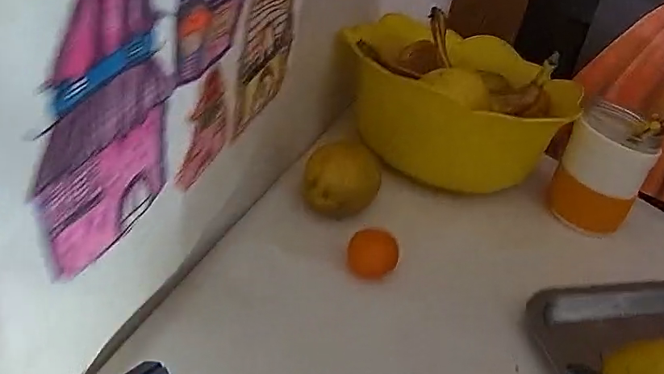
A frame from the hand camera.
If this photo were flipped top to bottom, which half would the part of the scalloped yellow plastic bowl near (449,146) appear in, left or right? Right
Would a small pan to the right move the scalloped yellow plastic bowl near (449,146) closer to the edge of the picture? No
